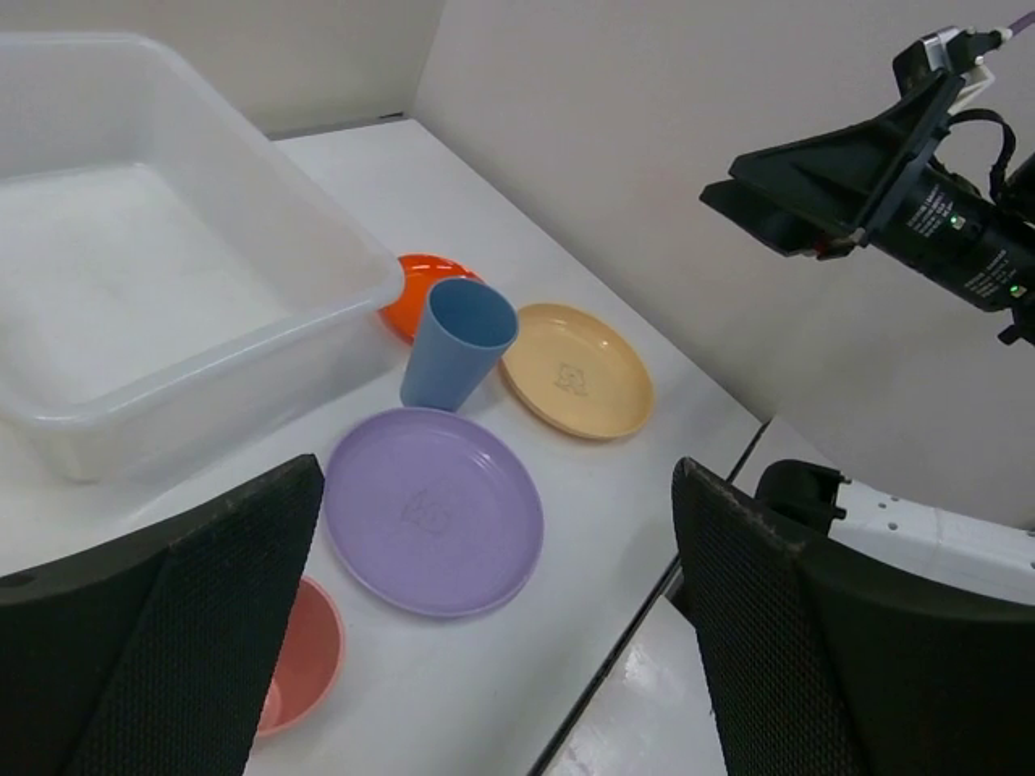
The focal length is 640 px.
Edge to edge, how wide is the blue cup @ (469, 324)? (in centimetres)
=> ~7.5cm
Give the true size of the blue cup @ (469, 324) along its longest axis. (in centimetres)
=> ~12.4cm
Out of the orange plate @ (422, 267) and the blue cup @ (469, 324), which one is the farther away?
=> the orange plate
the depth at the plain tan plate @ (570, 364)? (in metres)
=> ~0.762m
